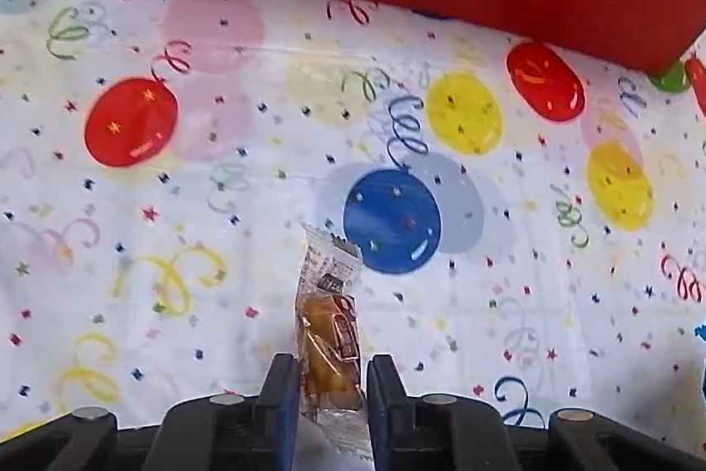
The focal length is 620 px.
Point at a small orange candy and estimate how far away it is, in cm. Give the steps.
Pixel: (329, 333)
Opposite edges: (295, 341), (358, 338)
Size in the image = √((358 − 295)² + (341 − 338)²) = 63 px
Physical size ≈ 1.6 cm
Distance from the camera = focal length × physical size / size in the image = 620 × 1.6 / 63 = 15.7 cm
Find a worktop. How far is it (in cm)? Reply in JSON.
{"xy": [3, 207], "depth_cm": 20.8}
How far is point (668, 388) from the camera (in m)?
0.23
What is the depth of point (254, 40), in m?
0.27
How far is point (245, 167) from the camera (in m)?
0.24
